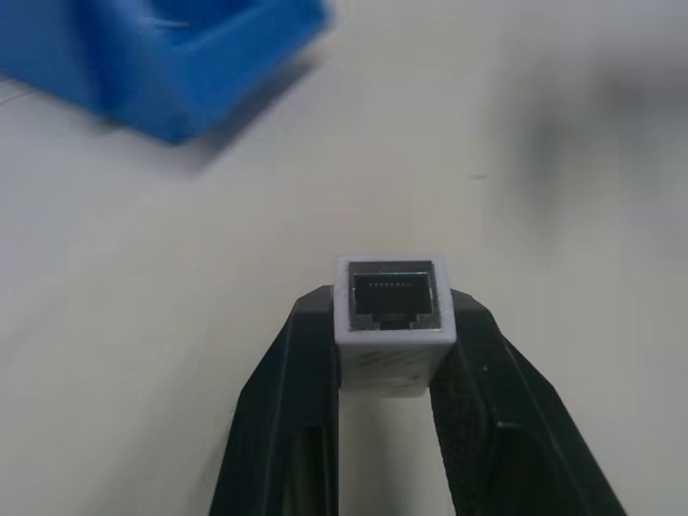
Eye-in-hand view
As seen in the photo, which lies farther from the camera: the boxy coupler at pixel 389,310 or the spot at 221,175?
the spot at 221,175

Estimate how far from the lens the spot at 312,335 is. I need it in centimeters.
7.3 cm

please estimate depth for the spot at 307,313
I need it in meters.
0.078 m

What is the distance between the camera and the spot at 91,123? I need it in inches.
7.7 in

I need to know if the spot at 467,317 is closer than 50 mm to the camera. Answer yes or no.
no

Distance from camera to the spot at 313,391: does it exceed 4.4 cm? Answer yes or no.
yes

